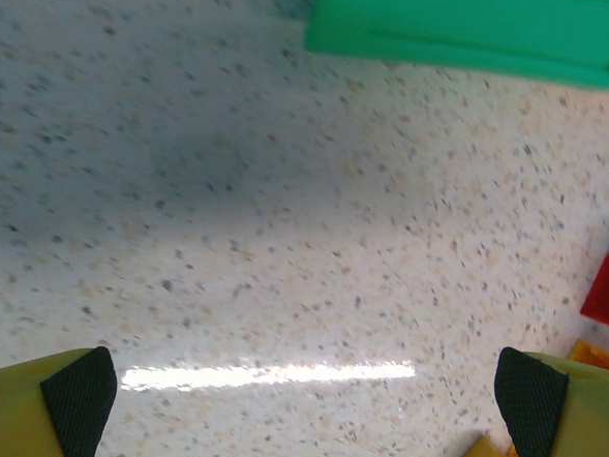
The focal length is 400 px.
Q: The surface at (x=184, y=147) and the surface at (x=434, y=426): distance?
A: Roughly 159 millimeters.
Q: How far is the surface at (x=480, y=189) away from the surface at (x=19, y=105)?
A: Just about 170 millimeters.
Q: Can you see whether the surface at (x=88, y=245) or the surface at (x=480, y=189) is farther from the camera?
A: The farther one is the surface at (x=480, y=189).
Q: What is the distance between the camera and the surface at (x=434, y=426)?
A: Roughly 180 millimeters.
